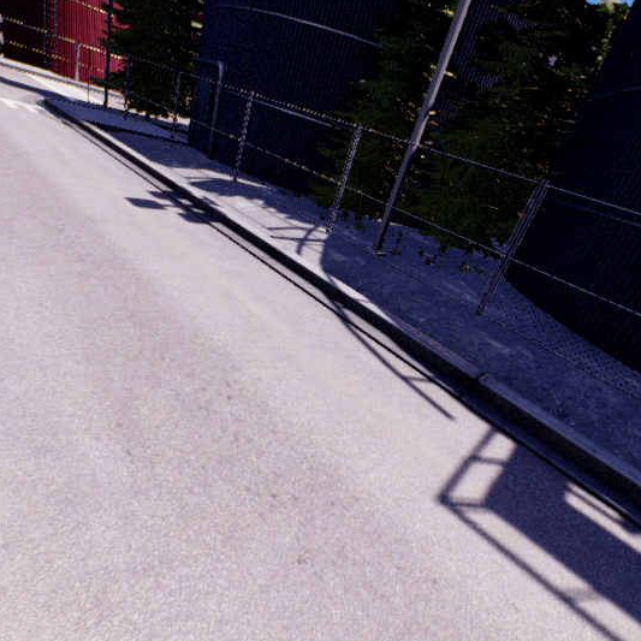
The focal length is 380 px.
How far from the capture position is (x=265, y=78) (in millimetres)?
16074

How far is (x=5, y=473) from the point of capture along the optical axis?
9.45 feet

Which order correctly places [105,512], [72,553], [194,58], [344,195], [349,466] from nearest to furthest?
[72,553], [105,512], [349,466], [344,195], [194,58]

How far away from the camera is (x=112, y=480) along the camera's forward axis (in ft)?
9.99

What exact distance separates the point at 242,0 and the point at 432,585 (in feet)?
66.8

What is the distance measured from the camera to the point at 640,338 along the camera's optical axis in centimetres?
870

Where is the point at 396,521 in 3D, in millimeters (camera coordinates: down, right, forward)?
(1799, 686, 3415)

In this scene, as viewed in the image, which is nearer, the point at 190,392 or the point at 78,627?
the point at 78,627

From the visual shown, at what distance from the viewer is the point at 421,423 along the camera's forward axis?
4.80 meters

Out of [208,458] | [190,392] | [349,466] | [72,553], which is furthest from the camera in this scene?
[190,392]

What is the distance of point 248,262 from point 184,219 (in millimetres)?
2554

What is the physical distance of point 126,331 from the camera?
4808 millimetres

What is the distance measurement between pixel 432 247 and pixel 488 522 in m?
12.8

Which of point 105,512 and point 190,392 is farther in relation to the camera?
point 190,392

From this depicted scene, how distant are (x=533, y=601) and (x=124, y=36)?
92.3ft

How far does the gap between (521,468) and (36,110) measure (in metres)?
22.0

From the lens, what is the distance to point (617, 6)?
21.9 meters

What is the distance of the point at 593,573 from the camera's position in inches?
138

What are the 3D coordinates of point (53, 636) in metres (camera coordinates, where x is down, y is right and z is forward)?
(1.73, -1.46, 2.15)

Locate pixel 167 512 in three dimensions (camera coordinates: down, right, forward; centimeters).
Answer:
(145, -114, 293)

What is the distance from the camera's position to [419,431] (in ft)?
15.3

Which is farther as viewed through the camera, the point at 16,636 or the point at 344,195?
the point at 344,195

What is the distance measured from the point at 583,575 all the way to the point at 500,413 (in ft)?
7.39
